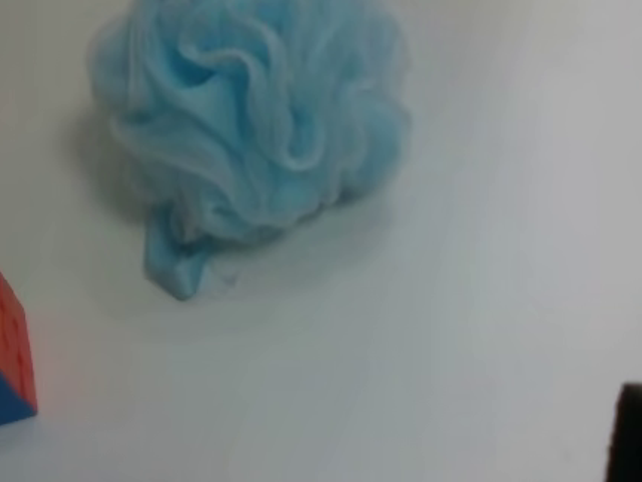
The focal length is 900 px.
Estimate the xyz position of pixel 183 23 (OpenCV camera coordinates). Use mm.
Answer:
(-48, -76, 317)

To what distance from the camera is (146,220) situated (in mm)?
385

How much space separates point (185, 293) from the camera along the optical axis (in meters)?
0.362

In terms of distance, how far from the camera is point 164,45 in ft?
1.061

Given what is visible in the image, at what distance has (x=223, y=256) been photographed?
37.4 centimetres

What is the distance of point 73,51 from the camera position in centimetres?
45.5

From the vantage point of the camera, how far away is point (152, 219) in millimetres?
377

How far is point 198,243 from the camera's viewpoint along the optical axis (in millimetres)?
375

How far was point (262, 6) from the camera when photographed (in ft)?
1.055

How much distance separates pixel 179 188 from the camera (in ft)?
1.146
